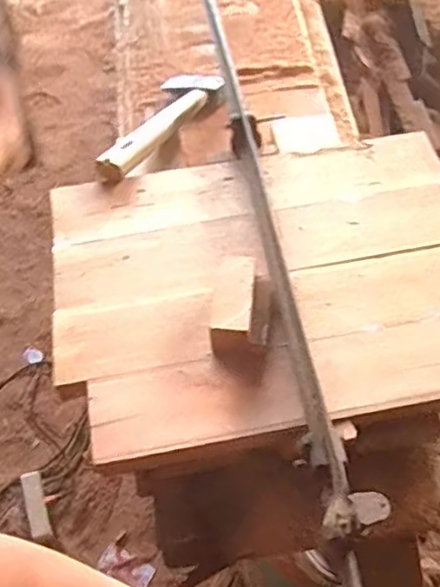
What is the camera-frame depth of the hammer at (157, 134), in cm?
98.1
